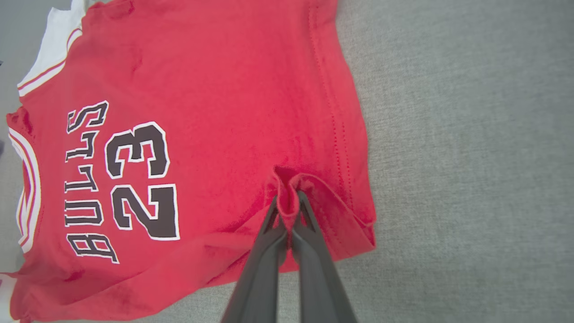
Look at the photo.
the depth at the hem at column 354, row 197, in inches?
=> 4.6 inches
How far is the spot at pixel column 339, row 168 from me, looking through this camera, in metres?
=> 0.118 metres
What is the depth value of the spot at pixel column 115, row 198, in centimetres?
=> 17.5 centimetres
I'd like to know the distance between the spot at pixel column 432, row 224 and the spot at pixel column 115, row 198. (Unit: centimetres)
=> 22.0 centimetres
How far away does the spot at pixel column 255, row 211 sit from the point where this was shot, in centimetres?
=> 13.3 centimetres
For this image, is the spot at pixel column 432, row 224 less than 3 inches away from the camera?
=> no
